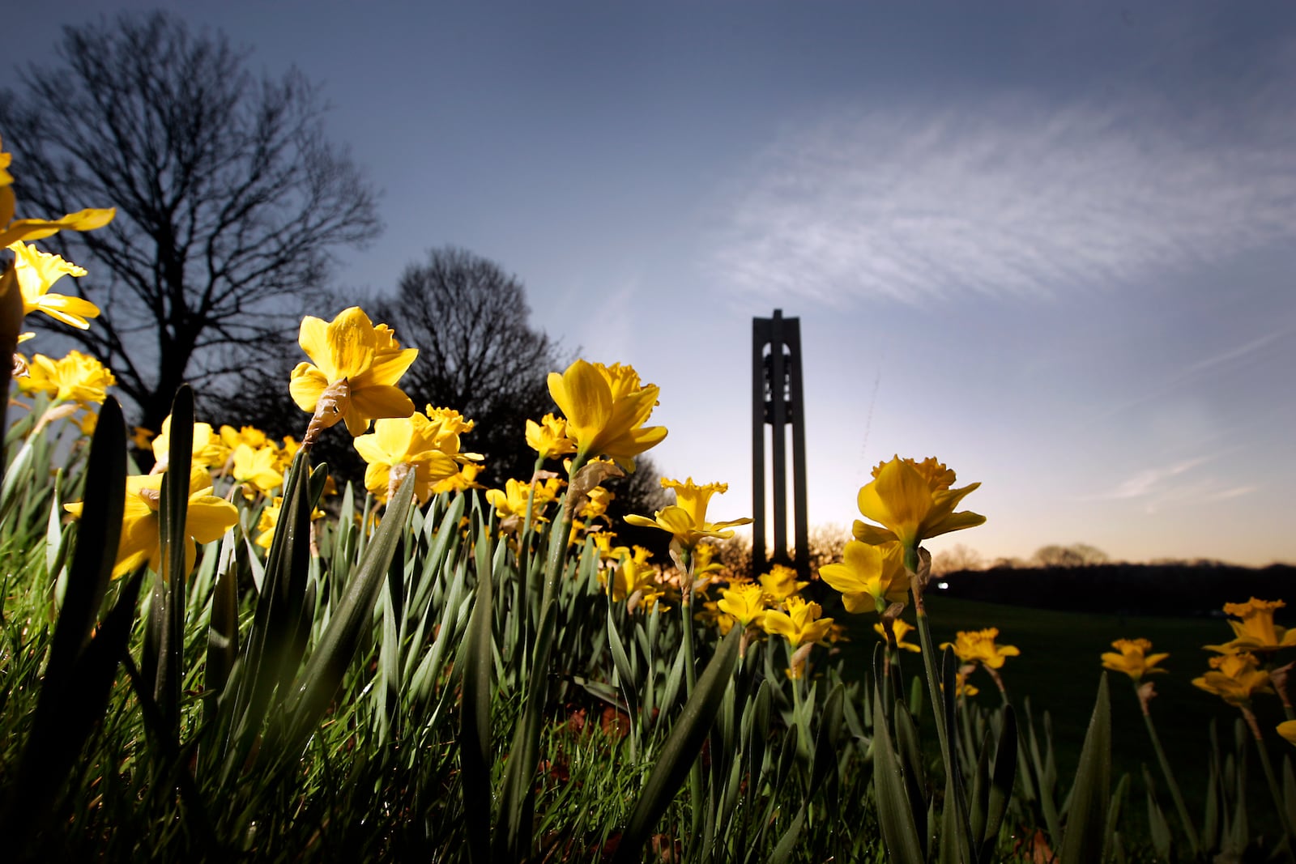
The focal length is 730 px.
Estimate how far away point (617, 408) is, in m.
0.472
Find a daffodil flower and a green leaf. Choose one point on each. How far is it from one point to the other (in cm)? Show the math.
Daffodil flower: pixel (149, 525), depth ≈ 40.9 cm
Green leaf: pixel (343, 627), depth ≈ 40.3 cm
Offset across the image ≈ 12.4 cm
Depth offset = 40.9 - 40.3 = 0.6 cm
Straight-line distance = √(offset across the image² + depth offset²) = √(12.4² + 0.6²) = 12.4 cm
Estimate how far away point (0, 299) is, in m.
0.330
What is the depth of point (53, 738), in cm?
33.9
